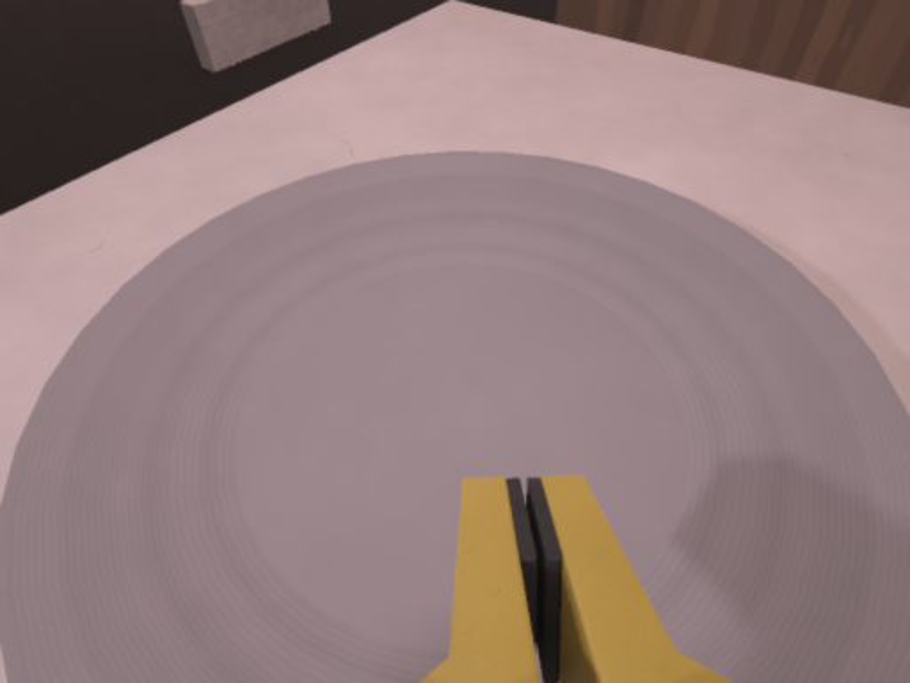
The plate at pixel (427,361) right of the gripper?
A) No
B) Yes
A) No
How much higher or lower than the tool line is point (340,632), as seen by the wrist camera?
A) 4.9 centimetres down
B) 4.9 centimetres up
A) 4.9 centimetres down
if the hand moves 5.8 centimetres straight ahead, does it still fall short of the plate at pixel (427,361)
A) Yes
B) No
A) Yes
